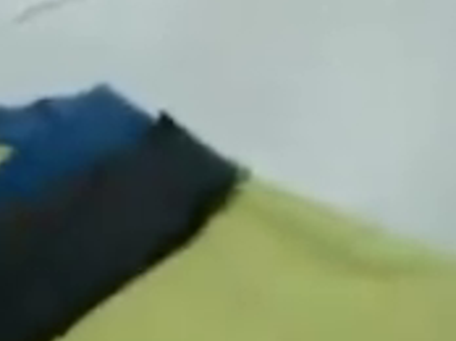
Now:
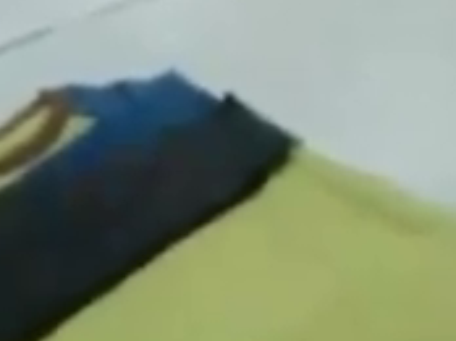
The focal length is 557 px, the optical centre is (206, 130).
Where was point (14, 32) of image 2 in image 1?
out of view
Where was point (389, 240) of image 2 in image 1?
[355, 288]
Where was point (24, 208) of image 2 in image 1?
out of view
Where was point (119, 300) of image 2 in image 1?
out of view
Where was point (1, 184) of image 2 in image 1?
out of view
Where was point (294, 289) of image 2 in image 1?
out of view
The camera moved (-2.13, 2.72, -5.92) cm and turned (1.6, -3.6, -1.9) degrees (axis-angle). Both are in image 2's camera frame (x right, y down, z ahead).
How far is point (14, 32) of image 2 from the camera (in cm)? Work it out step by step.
Match in image 1: out of view, so can't triangulate
Estimated depth ≈ 58.7 cm
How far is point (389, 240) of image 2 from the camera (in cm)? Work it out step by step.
Match in image 1: (355, 288)
Lens distortion: too large to triangulate
Estimated depth ≈ 34.3 cm
